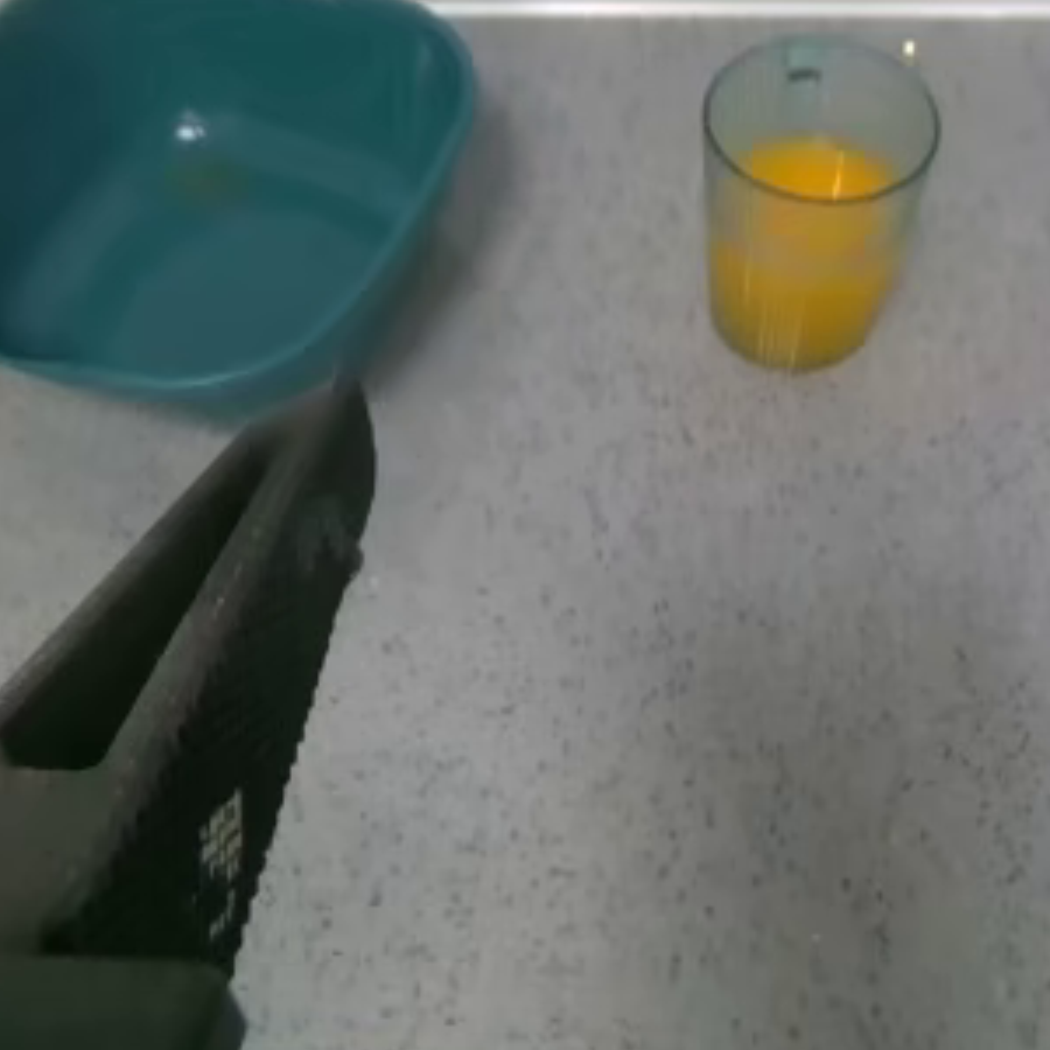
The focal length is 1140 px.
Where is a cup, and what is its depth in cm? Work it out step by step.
Position in the image: (817, 103)
Edge pixels: (822, 36), (822, 365)
Size in the image = 365 − 36 = 329 px
Physical size ≈ 12.6 cm
Distance = focal length × physical size / size in the image = 1140 × 12.6 / 329 = 43.7 cm
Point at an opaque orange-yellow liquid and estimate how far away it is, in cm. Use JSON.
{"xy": [803, 250], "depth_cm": 40.6}
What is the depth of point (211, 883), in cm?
8.4
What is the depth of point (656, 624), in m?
0.42
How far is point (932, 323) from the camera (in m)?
0.49
